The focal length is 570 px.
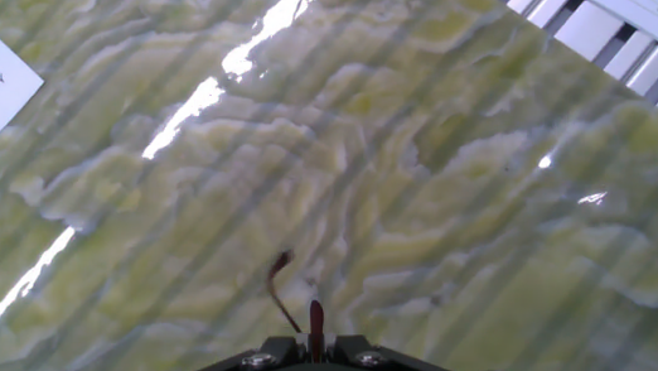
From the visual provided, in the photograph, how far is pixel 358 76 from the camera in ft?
1.336

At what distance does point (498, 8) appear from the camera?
402 mm

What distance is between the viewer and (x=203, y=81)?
427mm

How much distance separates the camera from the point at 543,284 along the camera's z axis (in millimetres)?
356

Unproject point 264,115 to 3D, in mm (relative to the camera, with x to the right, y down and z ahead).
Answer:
(-47, -51, 413)

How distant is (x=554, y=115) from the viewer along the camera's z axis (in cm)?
37.9

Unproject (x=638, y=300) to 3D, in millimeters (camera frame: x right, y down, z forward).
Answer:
(186, 69, 345)

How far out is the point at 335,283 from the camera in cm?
37.6

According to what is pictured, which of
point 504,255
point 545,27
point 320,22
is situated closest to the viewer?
point 504,255

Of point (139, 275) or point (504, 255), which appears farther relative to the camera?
point (139, 275)

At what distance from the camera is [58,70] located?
0.450m

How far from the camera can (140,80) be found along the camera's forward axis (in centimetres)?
43.6

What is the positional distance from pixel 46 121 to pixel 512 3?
0.358 metres

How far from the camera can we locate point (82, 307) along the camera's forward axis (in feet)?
1.316

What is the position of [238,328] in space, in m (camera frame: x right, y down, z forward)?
(-0.060, 0.095, 0.380)

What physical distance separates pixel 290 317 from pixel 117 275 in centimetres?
12.9

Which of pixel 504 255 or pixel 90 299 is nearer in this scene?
pixel 504 255

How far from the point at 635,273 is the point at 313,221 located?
203 millimetres

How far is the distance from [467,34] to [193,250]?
24.4 centimetres

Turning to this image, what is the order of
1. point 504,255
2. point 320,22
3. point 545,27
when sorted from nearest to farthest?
point 504,255 → point 545,27 → point 320,22

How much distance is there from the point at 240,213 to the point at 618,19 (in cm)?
29.0

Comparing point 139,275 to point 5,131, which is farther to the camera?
point 5,131

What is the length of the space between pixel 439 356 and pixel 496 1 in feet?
0.805
